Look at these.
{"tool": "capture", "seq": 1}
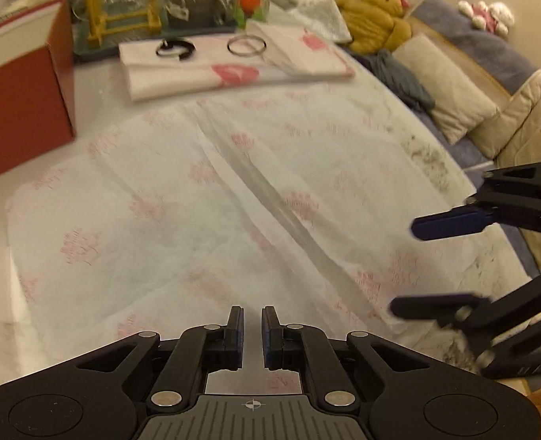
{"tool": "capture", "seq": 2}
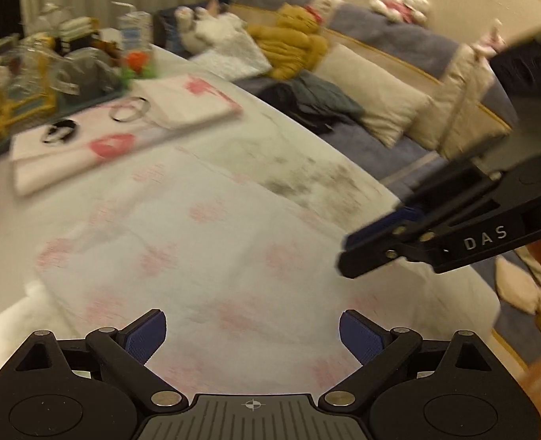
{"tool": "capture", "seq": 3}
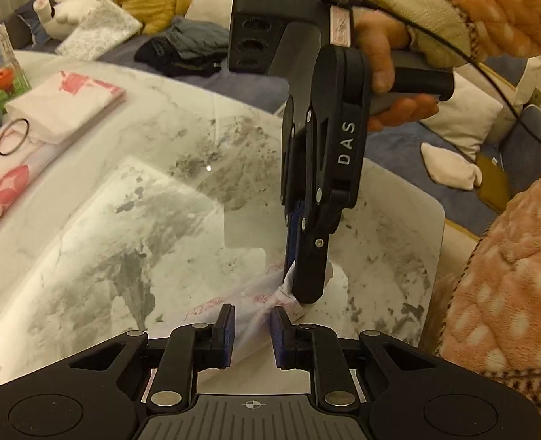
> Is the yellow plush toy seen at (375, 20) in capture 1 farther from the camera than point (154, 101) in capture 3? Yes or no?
Yes
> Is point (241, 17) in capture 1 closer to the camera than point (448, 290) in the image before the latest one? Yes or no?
No
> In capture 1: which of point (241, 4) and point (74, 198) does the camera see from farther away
Point (241, 4)
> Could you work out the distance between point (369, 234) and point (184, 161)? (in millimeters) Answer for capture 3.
173 millimetres
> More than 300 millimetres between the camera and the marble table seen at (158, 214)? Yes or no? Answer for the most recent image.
No
